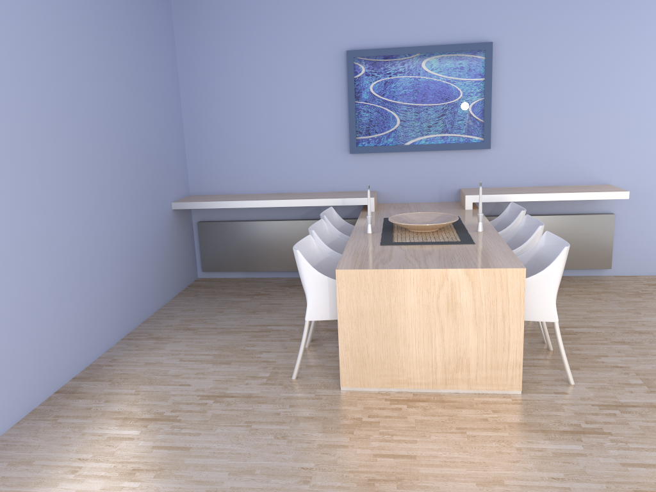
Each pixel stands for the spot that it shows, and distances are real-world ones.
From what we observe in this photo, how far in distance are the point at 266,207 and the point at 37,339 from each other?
265 centimetres

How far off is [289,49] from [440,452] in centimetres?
381

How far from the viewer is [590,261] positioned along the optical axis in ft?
16.8

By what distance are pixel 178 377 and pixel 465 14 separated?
12.3 feet

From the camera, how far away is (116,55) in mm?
4178

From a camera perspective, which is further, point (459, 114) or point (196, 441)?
point (459, 114)

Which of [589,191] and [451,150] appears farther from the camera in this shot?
[451,150]

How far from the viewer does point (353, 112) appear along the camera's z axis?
16.8ft

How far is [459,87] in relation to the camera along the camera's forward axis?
4954mm

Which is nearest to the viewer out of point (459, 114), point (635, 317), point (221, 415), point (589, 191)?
point (221, 415)

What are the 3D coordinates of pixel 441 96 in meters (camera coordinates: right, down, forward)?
(1.00, -1.31, 4.99)

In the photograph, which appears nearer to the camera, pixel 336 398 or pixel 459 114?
pixel 336 398

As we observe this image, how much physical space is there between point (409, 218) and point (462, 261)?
43.2 inches

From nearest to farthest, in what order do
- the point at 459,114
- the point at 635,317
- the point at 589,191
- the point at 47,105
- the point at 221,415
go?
the point at 221,415 < the point at 47,105 < the point at 635,317 < the point at 589,191 < the point at 459,114

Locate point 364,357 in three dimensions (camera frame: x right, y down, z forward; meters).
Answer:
(0.20, 0.63, 3.20)

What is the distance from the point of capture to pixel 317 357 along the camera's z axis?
3717 millimetres

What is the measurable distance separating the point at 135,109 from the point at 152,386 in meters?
2.23

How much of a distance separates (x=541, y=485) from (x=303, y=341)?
59.7 inches

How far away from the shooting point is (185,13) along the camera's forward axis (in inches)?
204

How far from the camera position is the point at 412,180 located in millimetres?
5256

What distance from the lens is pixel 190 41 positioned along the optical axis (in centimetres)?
523

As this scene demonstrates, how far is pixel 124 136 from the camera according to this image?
428 cm

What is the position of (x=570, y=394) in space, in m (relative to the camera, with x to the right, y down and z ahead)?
(1.32, 0.81, 3.10)
